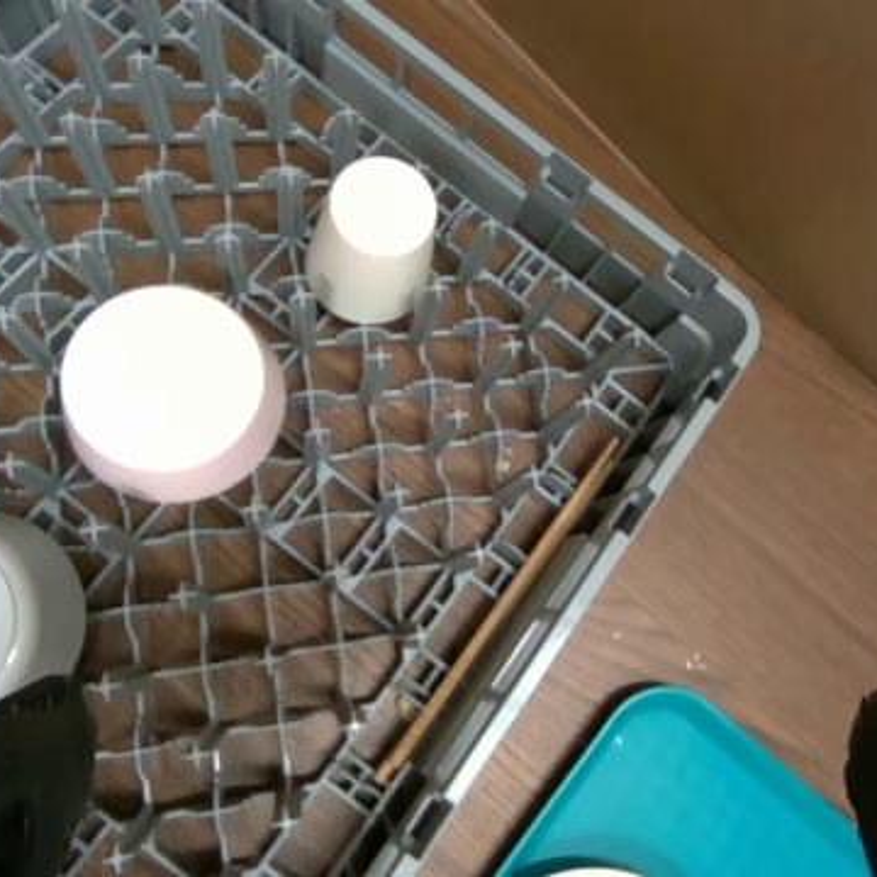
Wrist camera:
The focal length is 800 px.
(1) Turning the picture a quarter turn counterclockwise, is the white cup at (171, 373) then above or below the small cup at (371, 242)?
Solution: below
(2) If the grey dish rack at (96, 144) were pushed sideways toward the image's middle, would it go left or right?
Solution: right
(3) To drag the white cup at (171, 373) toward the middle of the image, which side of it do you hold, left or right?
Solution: right
